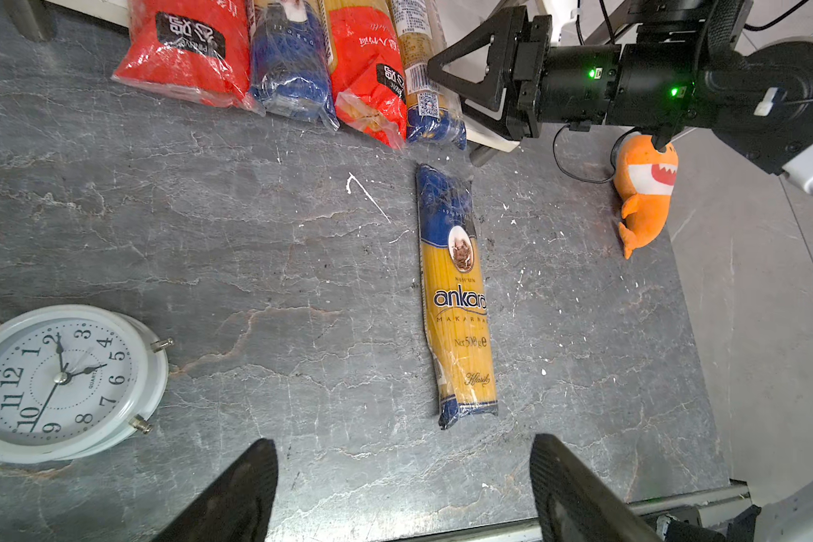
- To centre the white clock at 57,387, which direction would be productive to pan, right or left?
- Left.
- Suppose scene points in front of the lens get negative z values. Which object's z is the minimum of the two, the pasta pack at 450,258 or the white clock at 57,387?
- The pasta pack.
- If some code reports x(the white clock at 57,387) > x(the pasta pack at 450,258) for this photo, which way across the image, left or right, does its x-axis run?
- Left.
- Would you disagree or agree that, from the camera's view, the pasta pack at 450,258 is not on the gripper's left?
- Agree.
